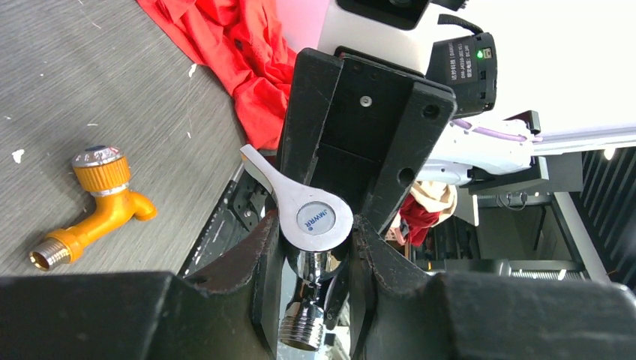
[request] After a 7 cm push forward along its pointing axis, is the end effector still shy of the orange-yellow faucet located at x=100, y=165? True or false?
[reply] True.
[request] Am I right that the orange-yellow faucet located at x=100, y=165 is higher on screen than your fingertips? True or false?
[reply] True.
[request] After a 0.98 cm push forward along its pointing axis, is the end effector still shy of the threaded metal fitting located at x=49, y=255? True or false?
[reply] True.
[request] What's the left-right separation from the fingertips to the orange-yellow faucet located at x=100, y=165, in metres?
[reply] 0.171 m left.
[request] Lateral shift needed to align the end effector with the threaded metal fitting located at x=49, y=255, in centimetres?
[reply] 18.8 cm left.
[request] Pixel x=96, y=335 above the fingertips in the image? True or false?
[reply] False.
